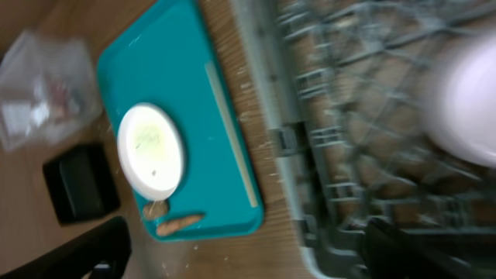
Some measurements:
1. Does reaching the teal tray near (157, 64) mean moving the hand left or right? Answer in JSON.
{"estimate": "left"}
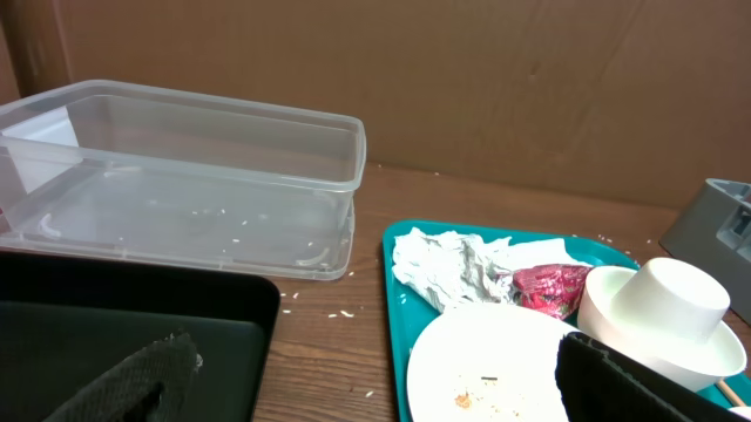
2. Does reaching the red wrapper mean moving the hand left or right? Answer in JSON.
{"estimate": "right"}
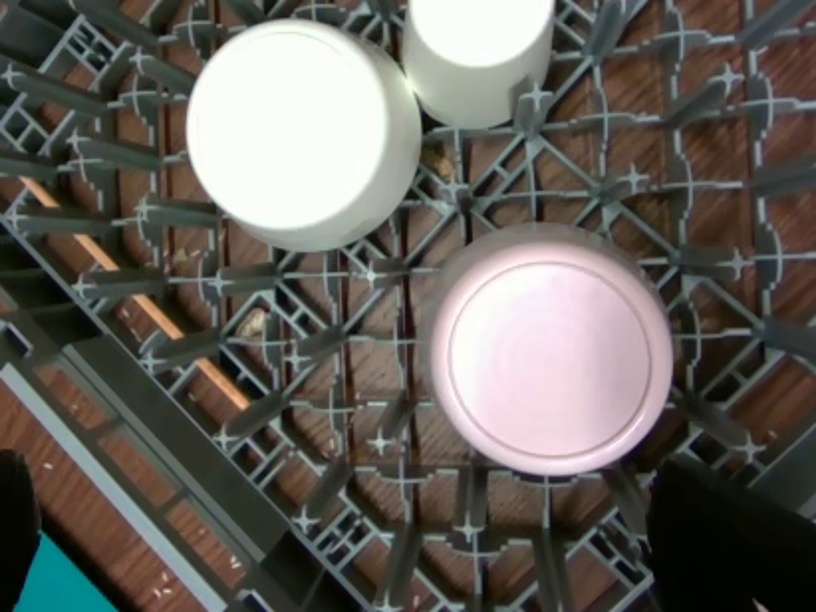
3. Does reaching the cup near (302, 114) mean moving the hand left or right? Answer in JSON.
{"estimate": "left"}
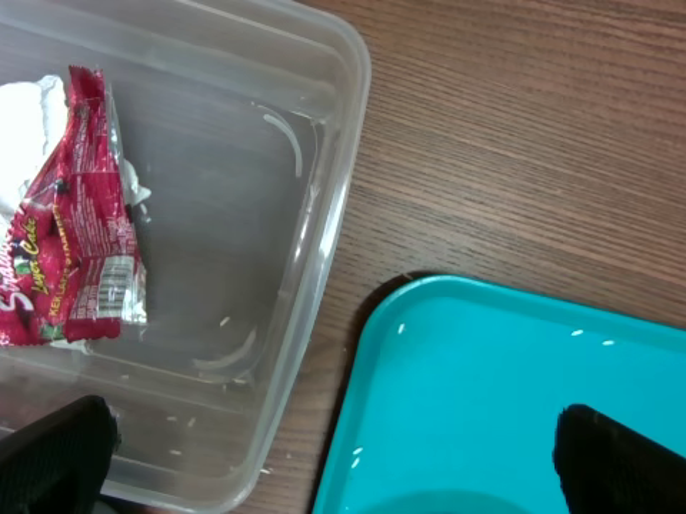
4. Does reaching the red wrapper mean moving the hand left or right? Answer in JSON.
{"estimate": "left"}
